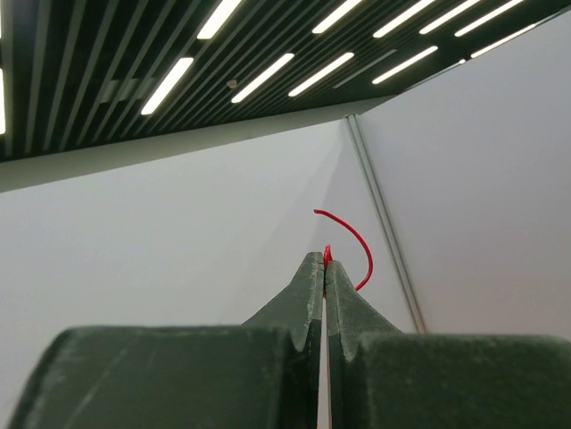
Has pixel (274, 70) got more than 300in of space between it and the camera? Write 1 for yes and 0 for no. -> 0
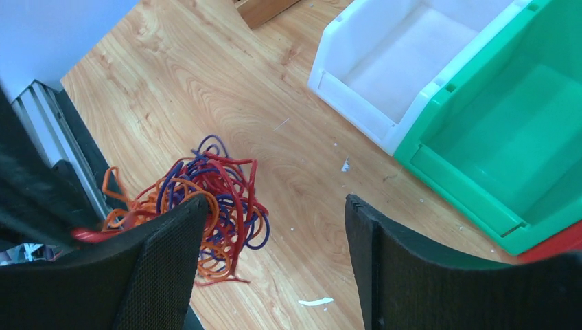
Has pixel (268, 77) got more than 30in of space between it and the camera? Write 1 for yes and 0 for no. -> 0
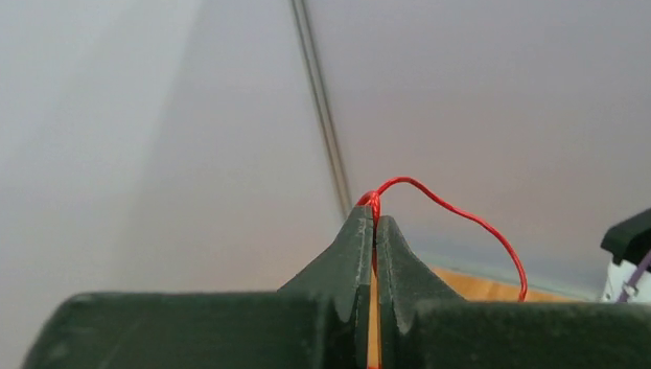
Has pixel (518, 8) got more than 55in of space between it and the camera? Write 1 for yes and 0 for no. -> 0
